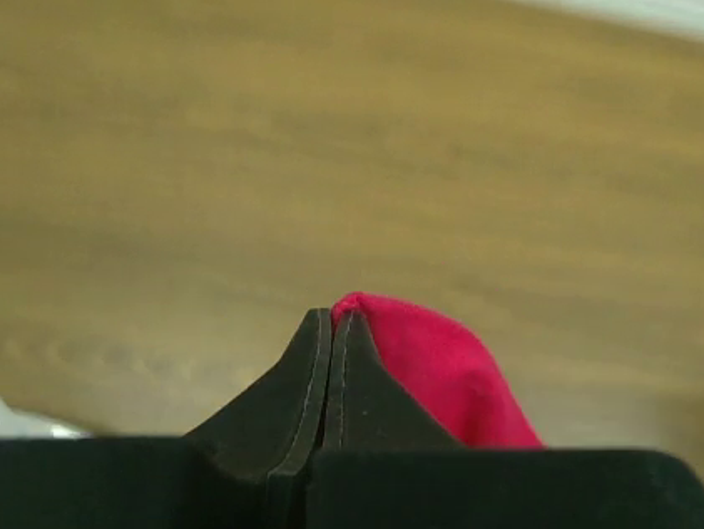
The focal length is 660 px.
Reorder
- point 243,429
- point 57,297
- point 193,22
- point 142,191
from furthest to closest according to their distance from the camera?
point 193,22 > point 142,191 > point 57,297 > point 243,429

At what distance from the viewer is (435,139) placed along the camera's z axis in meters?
0.471

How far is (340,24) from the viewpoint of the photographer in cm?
49.3

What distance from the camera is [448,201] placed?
45.6 cm

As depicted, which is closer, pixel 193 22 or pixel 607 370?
pixel 607 370

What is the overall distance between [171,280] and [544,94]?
12.04 inches

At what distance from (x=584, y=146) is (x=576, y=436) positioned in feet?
0.691

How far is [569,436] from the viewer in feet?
1.359

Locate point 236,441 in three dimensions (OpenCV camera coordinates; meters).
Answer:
(-0.014, 0.021, 0.078)

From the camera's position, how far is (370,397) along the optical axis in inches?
3.72

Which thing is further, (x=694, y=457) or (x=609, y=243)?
(x=609, y=243)

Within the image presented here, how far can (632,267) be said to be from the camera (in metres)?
0.456

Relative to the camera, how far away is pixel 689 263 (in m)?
0.462

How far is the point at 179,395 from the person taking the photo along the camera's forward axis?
397mm

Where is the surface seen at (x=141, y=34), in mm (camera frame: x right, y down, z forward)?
(-153, -167, 472)

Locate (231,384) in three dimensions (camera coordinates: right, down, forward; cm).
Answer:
(-7.3, 7.3, 40.3)

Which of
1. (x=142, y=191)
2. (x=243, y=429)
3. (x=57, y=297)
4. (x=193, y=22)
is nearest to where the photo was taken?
(x=243, y=429)

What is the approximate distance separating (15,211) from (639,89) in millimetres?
462

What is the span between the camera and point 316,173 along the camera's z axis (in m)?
0.453

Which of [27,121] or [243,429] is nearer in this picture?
[243,429]

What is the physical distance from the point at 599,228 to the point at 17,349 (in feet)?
1.281

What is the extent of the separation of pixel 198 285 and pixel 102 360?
72mm

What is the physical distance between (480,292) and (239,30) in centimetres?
25.9
